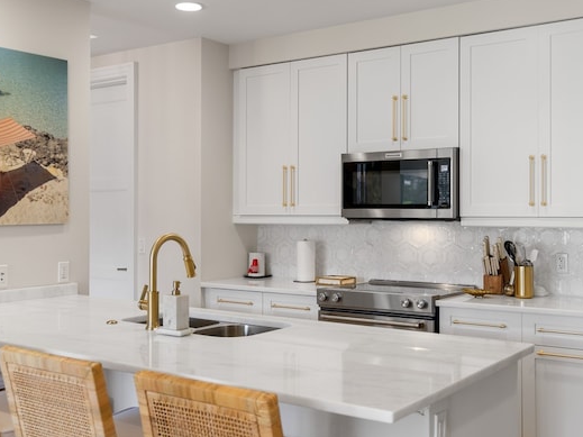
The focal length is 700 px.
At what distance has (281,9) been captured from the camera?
4040 mm

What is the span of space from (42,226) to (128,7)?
134 cm

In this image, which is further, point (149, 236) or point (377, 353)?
point (149, 236)

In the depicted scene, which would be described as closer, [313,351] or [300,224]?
[313,351]

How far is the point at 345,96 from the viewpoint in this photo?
4.41 m

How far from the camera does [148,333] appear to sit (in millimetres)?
2562

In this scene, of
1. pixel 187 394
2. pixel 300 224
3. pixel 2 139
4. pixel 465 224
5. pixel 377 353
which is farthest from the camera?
pixel 300 224

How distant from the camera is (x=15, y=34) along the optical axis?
3462 mm

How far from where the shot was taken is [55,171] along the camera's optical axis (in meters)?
3.63

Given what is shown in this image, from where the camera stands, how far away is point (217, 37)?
4666mm

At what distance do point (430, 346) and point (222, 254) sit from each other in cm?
270

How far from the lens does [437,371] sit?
1.98 m

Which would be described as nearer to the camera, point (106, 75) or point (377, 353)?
point (377, 353)

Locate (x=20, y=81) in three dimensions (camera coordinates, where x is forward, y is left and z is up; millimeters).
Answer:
(3471, 1354, 685)

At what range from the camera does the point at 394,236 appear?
457 cm

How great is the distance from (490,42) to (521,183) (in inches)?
31.7

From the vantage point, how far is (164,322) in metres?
2.55

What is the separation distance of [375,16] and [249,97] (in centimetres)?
109

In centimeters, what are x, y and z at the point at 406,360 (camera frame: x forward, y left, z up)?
(212, -34, -43)

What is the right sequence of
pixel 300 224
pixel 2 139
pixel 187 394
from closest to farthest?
pixel 187 394 < pixel 2 139 < pixel 300 224

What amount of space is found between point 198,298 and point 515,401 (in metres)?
2.82

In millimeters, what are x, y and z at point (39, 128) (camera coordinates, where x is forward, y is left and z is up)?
(3552, 1287, 459)

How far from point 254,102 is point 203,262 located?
45.1 inches
